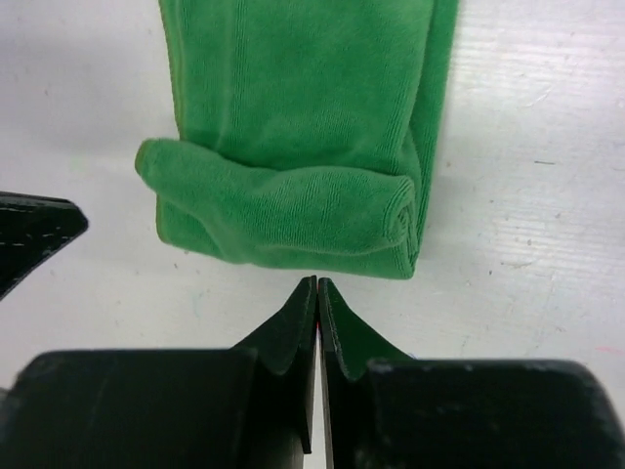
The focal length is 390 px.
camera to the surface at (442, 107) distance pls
about 8 inches
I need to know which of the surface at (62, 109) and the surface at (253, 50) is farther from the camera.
the surface at (62, 109)
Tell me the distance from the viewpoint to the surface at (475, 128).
about 8 inches
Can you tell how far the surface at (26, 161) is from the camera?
about 11 inches
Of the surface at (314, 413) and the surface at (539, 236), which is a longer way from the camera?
the surface at (539, 236)
